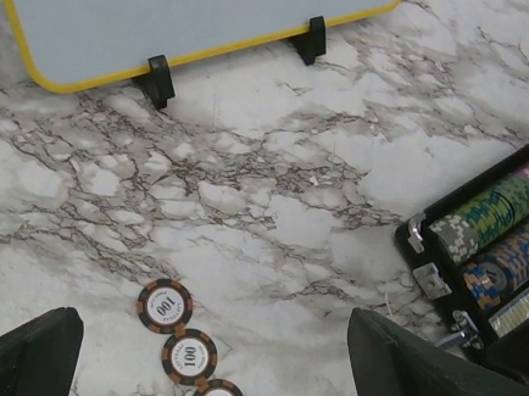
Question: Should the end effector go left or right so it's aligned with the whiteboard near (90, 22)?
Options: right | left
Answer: left

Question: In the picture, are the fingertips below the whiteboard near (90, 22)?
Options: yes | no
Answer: yes

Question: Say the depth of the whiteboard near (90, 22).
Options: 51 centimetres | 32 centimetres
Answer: 32 centimetres

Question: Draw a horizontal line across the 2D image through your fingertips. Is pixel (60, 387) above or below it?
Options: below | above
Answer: below

